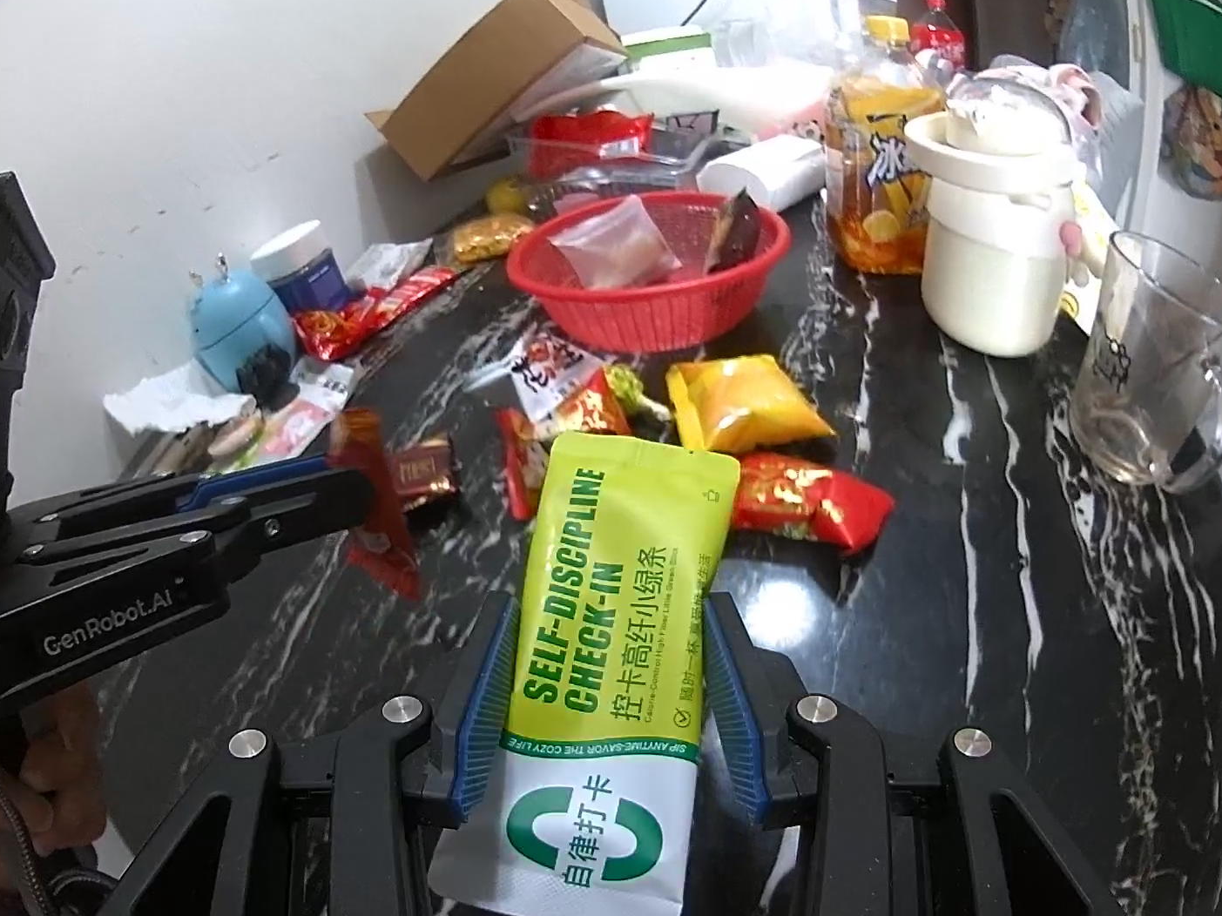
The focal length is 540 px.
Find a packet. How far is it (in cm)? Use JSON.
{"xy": [730, 403], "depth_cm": 23.0}
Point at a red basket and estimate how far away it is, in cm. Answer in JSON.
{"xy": [691, 309], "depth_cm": 27.8}
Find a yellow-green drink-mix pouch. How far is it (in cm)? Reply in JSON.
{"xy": [575, 836], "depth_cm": 8.9}
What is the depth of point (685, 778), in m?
0.10
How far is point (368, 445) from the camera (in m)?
0.15
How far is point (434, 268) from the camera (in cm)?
48.9
